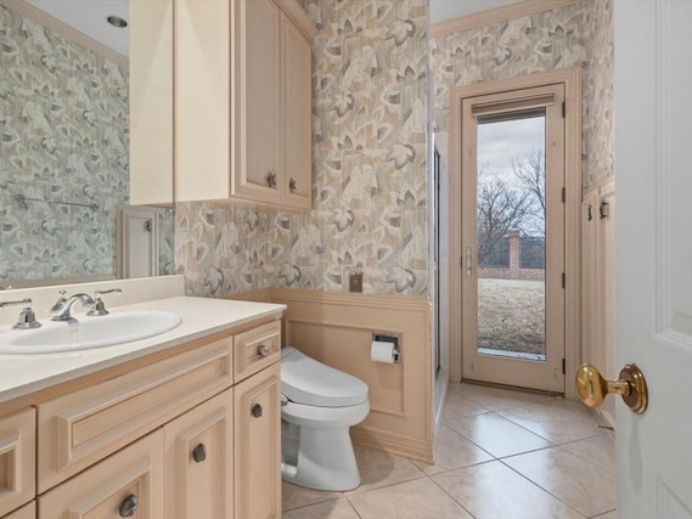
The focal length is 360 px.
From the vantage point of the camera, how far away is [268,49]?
163cm

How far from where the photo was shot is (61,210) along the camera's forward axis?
1.18 m

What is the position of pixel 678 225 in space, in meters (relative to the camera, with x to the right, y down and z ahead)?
(0.39, -0.04, 0.44)

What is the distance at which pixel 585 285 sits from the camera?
101 inches

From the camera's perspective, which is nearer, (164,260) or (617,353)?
(617,353)

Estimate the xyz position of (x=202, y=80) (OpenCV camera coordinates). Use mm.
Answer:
(-595, -739, 1456)

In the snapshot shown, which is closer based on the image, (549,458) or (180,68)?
(180,68)

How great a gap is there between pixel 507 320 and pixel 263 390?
2.29 meters

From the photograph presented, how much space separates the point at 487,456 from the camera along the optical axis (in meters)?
1.94

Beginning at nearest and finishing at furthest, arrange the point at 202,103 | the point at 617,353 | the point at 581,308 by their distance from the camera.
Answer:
1. the point at 617,353
2. the point at 202,103
3. the point at 581,308

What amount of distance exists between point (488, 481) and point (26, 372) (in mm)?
1882

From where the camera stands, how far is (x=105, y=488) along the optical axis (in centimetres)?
70

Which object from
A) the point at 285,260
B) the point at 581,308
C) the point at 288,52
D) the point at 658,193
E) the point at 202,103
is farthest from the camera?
the point at 581,308

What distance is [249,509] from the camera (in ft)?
3.74

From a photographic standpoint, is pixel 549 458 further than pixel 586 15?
No

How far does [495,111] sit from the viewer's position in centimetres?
287

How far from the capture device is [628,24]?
561 mm

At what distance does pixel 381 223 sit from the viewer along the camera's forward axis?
197 cm

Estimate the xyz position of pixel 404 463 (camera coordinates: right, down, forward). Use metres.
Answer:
(0.30, 1.06, 1.88)

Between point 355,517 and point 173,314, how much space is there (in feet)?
3.71

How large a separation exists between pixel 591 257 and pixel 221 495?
253cm

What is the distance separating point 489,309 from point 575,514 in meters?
1.55

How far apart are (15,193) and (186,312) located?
0.62 meters
